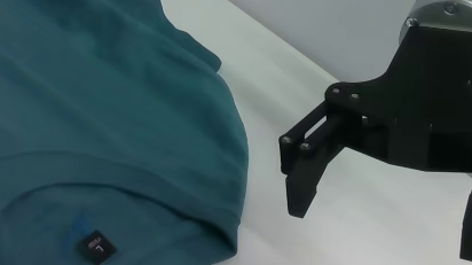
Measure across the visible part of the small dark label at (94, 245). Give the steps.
True size ≈ 1.5 cm
Edge pixels: (85, 236), (107, 258)
Apparent size = √((107 - 85)² + (258 - 236)²) = 31 px
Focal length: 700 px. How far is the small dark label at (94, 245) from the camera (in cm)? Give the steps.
Distance = focal length · true size / apparent size = 700 · 1.5 / 31 = 33.9 cm
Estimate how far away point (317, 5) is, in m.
0.86
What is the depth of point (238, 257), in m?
0.40
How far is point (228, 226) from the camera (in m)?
0.41
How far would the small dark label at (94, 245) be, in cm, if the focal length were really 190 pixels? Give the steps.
Distance = focal length · true size / apparent size = 190 · 1.5 / 31 = 9.2 cm
